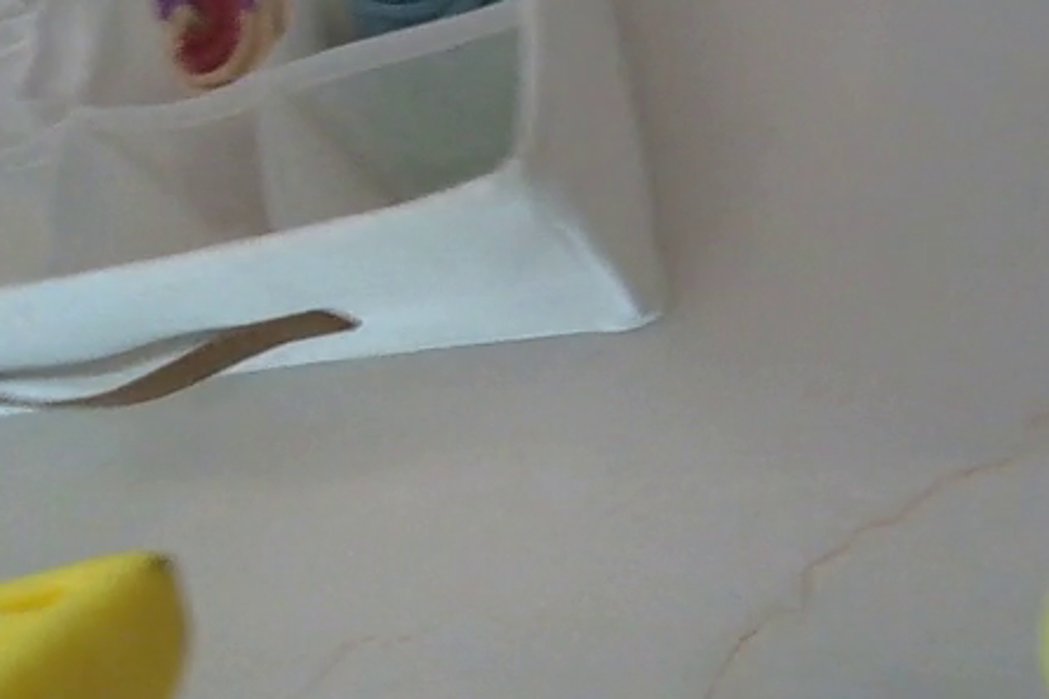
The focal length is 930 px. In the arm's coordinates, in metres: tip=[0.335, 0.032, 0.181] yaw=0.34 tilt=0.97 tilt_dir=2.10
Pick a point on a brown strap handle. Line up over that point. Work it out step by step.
Brown strap handle: pixel (208, 361)
Where the gripper would land: (788, 691)
Gap right in the picture ≈ -0.152 m
Gap up in the picture ≈ 0.086 m
Picture right, in the arm's axes = (cos(yaw), sin(yaw)) = (cos(0.34), sin(0.34)) = (0.943, 0.333)
Picture up, in the arm's axes = (-sin(yaw), cos(yaw)) = (-0.333, 0.943)
Move = gap right × picture right + gap up × picture up = -0.152 × (0.943, 0.333) + 0.086 × (-0.333, 0.943) = (-0.172, 0.030) m
New position = tip + move = (0.335, 0.032) + (-0.172, 0.030) = (0.163, 0.062) m
Distance to move = √((-0.172)² + 0.030²) = 0.175 m
Lined up to begin with (within 0.02 m)? 0.175 ≥ 0.02, so no
